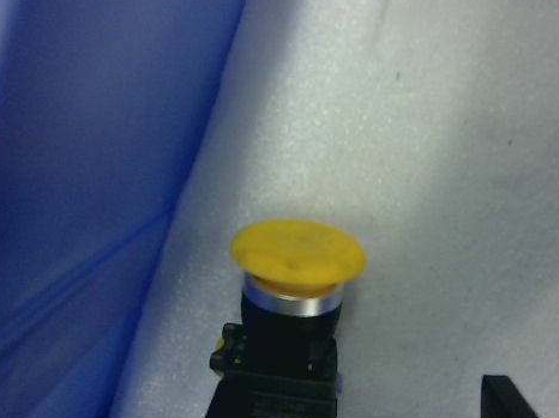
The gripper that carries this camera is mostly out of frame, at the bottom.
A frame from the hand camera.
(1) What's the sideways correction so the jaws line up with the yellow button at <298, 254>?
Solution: left 1.8 centimeters
